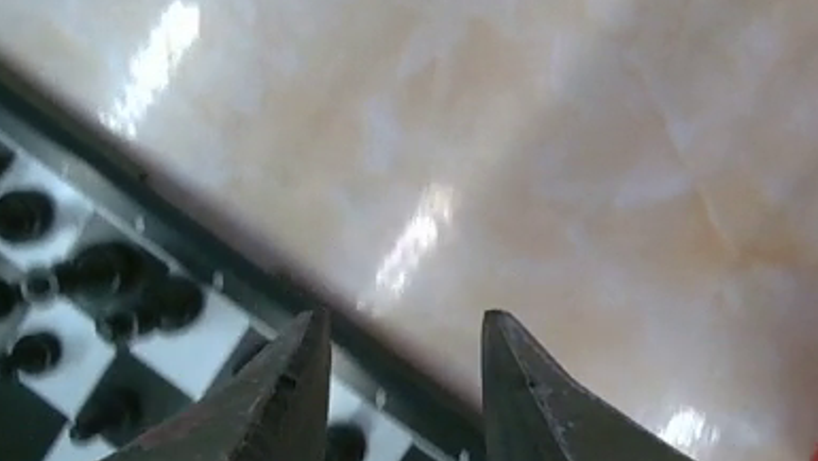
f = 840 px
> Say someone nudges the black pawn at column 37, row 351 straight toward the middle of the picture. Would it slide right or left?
right
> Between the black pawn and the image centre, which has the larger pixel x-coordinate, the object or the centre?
the centre
